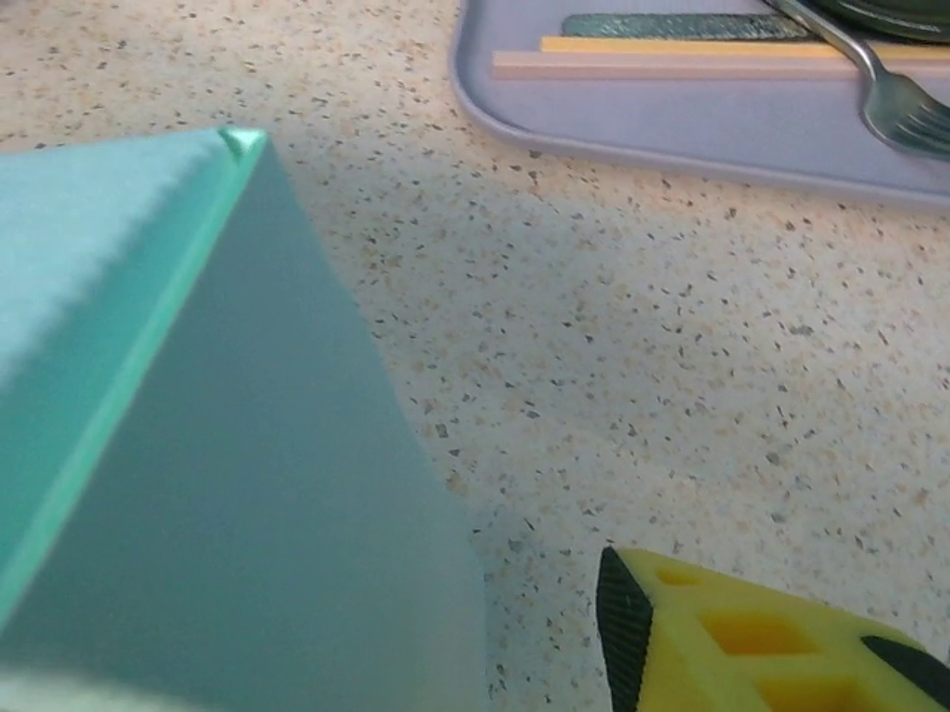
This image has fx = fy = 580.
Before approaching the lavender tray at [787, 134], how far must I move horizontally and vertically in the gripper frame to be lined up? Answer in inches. Right 4.3 in and up 2.1 in
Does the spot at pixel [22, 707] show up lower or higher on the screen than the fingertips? Lower
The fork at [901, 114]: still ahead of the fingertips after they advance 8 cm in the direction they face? Yes
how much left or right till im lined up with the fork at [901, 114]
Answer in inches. Right 5.8 in
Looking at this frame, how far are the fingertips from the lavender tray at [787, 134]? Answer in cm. 19.6 cm
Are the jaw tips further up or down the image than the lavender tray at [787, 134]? Down
